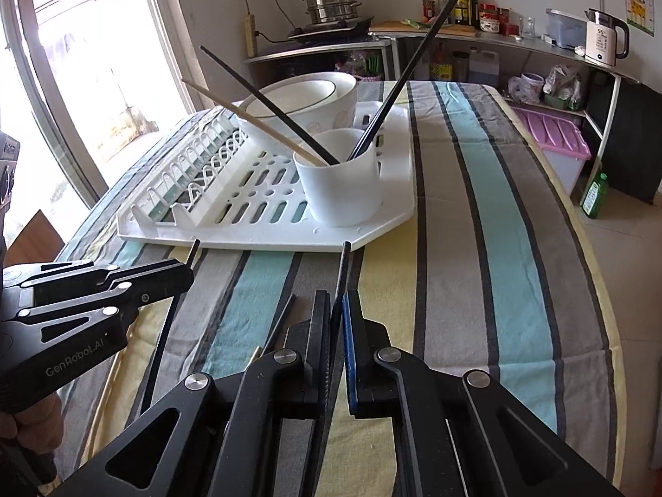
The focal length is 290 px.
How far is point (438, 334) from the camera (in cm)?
17.4
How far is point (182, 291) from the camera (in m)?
0.153
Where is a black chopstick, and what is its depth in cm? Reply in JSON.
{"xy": [320, 149], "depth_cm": 24.1}
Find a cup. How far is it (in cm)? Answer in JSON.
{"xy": [343, 193], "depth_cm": 22.0}
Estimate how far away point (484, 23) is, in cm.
92.6
